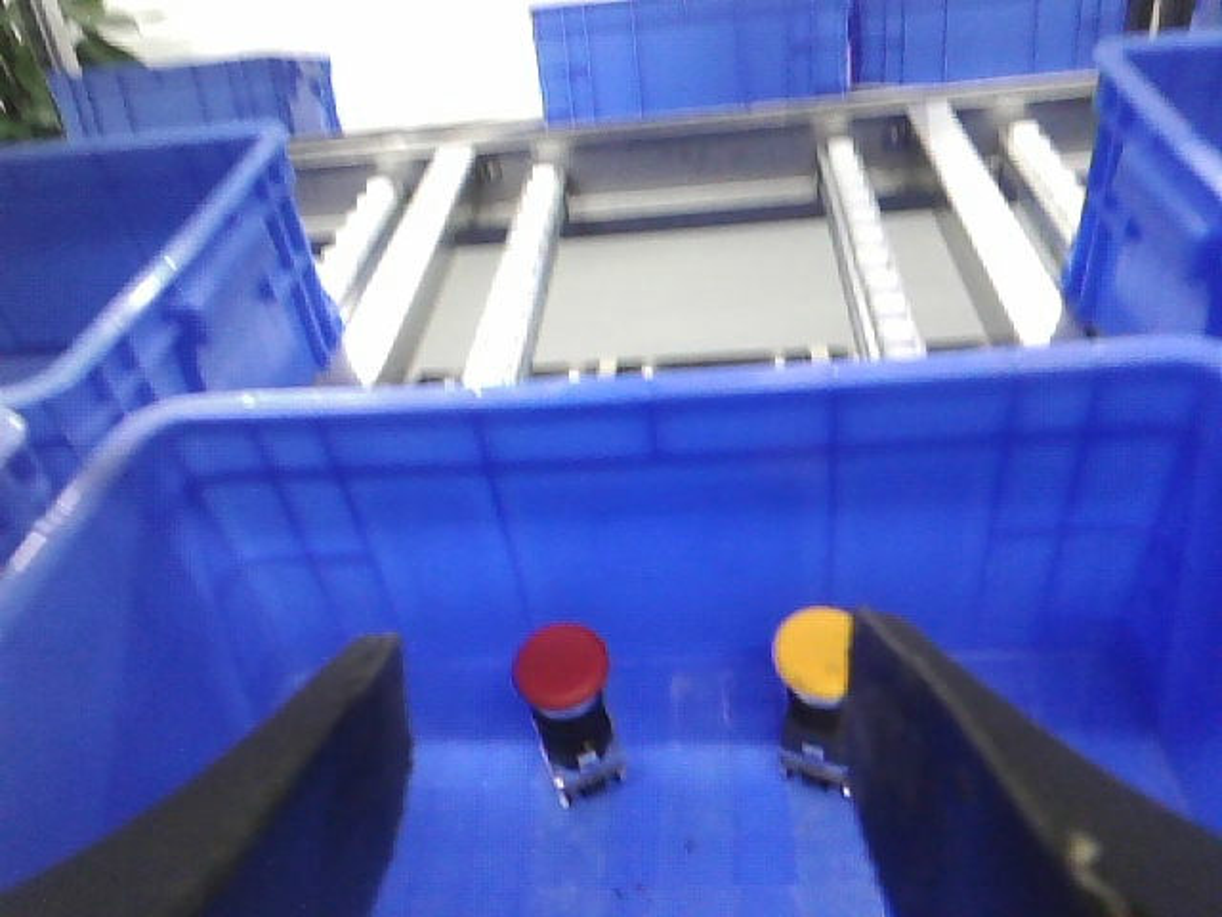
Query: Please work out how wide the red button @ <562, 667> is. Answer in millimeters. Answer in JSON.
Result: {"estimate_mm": 37}
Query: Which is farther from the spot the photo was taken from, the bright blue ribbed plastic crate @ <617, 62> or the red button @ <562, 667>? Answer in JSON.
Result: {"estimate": "bright blue ribbed plastic crate"}
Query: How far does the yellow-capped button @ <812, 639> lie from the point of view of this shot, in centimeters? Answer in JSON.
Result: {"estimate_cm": 36.1}
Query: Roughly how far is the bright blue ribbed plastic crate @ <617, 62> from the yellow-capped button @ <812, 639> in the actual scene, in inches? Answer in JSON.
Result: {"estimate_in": 44.3}
